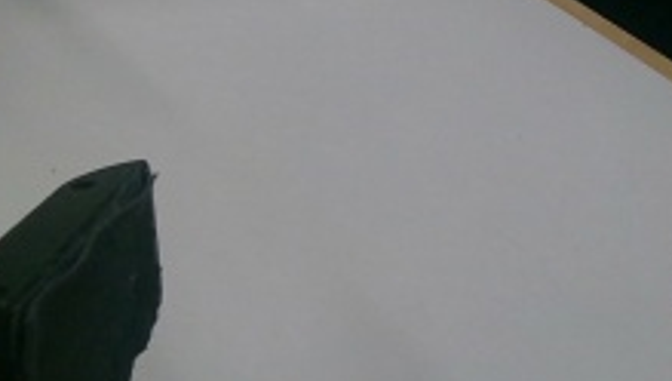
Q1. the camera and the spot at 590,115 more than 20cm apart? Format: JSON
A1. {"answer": true}

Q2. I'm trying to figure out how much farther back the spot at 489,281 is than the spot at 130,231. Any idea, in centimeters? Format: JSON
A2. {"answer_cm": 16.2}

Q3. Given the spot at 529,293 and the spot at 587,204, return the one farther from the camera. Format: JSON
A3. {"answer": "spot at 587,204"}

